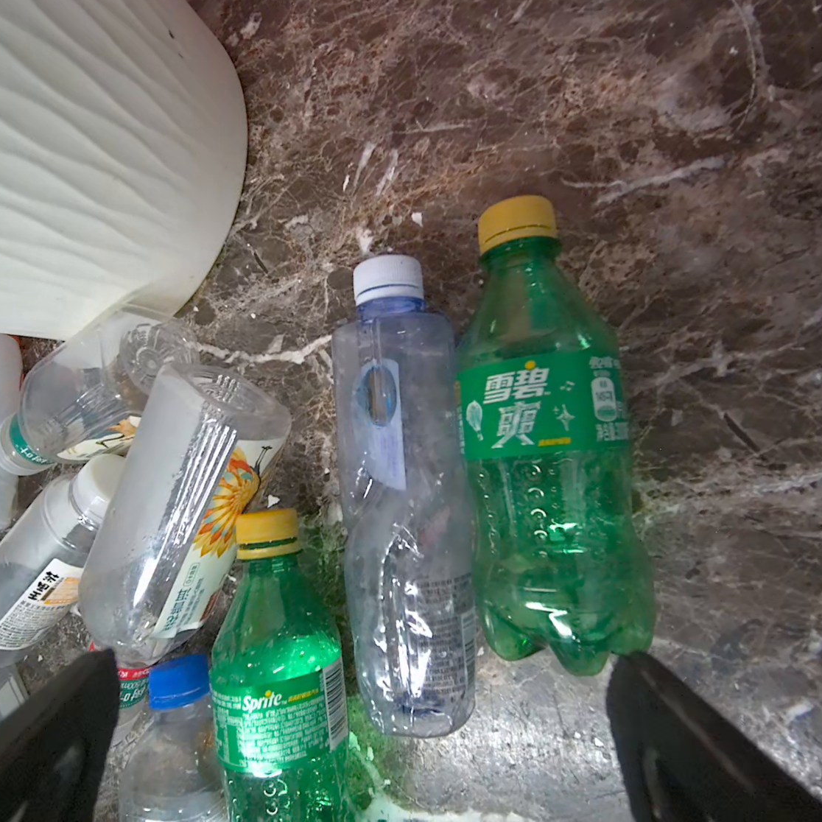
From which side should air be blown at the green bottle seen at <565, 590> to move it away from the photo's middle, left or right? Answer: left
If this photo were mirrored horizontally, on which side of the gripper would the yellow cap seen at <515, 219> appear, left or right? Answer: left
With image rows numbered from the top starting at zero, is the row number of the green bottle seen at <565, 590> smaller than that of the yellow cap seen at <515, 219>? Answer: no
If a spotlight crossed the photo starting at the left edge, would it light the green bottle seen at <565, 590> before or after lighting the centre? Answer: after
